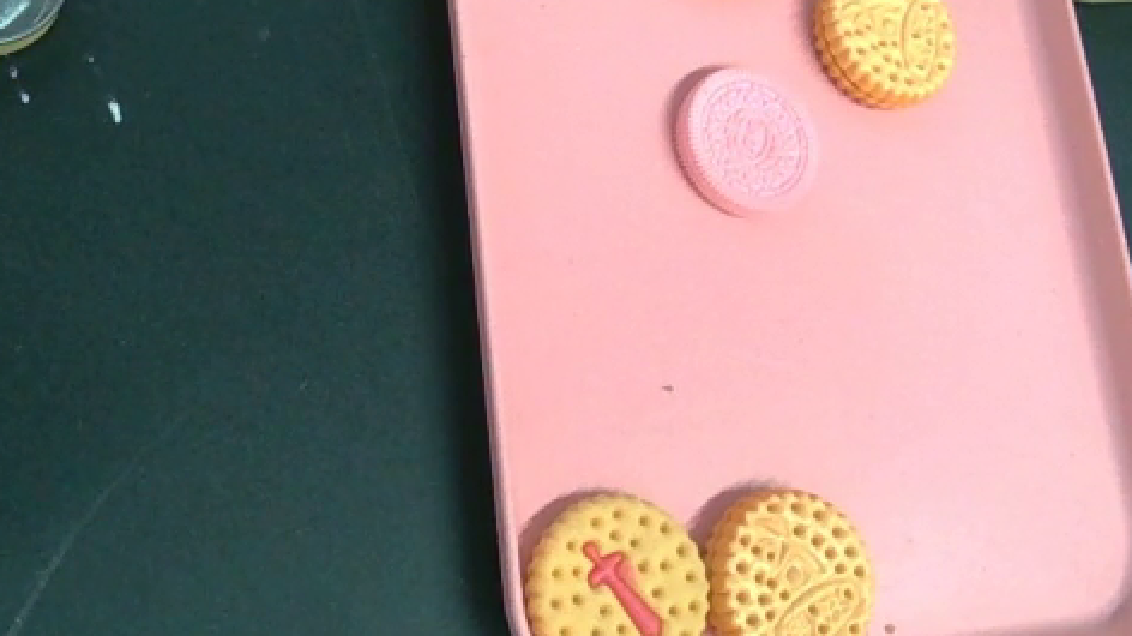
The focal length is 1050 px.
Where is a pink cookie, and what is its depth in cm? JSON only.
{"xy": [747, 138], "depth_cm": 29.8}
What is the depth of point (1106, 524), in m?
0.316
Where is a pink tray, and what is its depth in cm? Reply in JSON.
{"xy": [874, 346], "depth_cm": 30.3}
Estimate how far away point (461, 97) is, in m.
0.267
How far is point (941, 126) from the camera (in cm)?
32.9
